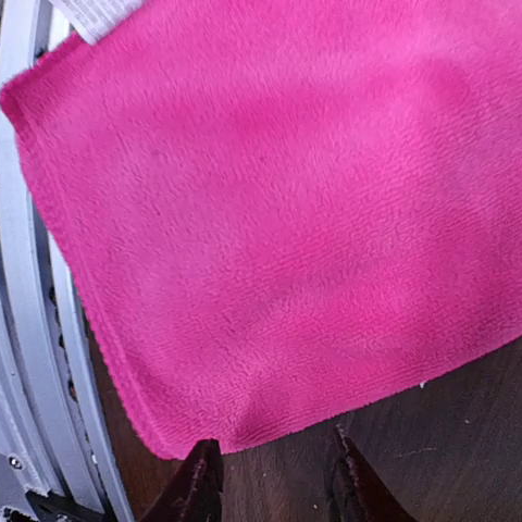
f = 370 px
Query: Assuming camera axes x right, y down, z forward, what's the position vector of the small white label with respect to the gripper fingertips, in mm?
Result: (-52, -124, -10)
